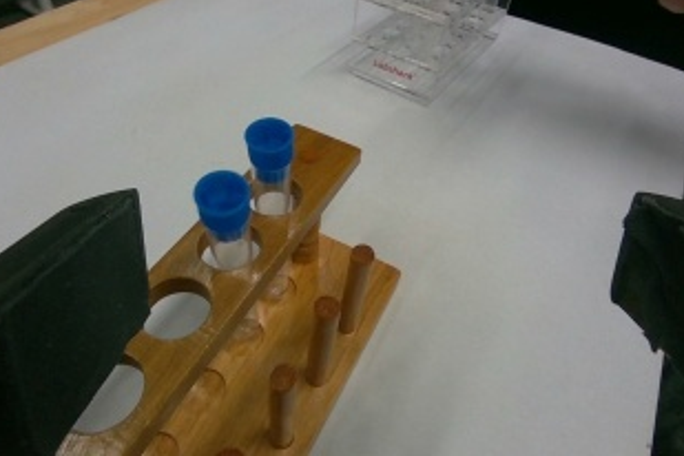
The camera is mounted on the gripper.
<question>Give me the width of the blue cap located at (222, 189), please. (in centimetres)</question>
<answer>1.4 cm</answer>
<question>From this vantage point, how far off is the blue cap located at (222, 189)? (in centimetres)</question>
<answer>14.2 cm</answer>
